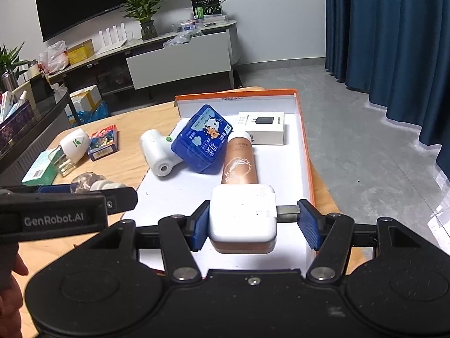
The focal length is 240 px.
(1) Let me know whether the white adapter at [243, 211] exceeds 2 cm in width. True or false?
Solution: true
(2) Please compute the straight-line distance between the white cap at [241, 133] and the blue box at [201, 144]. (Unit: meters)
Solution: roughly 0.060 m
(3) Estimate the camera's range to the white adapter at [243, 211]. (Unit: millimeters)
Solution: roughly 122 mm
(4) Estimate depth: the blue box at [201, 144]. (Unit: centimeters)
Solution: roughly 29.5 cm
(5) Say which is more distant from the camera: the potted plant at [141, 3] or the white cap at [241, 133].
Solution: the potted plant
